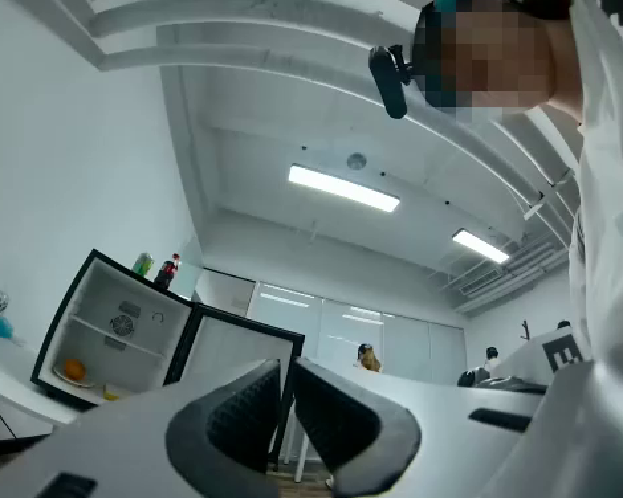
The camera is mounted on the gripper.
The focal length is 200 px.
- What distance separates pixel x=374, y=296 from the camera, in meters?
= 3.3
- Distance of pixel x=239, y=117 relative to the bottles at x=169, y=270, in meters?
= 2.0
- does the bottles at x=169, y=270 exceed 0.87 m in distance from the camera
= No
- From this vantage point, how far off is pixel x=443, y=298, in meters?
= 3.7
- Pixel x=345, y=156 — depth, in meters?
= 2.2
